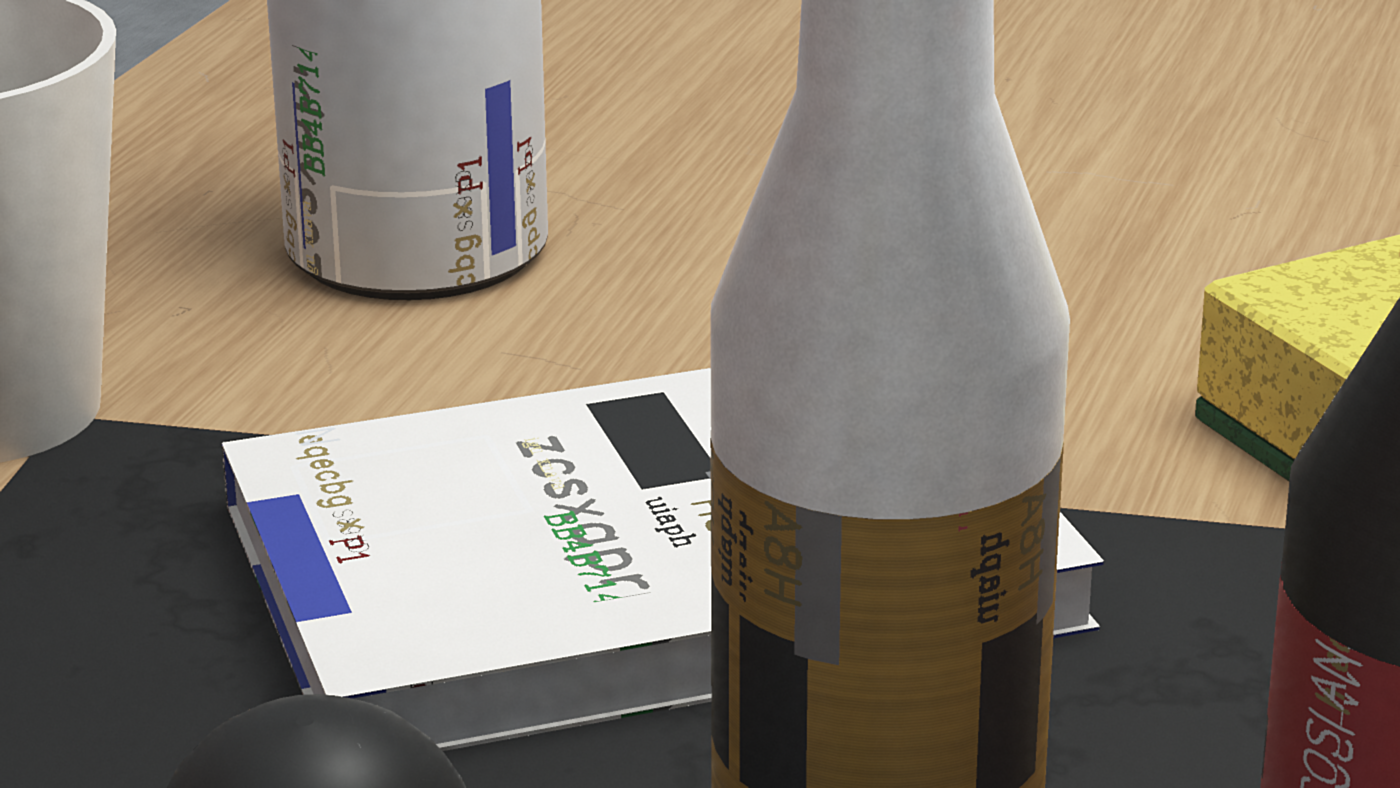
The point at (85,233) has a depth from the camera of 75.0 cm.
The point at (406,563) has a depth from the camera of 68.3 cm.
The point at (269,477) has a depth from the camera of 71.8 cm.
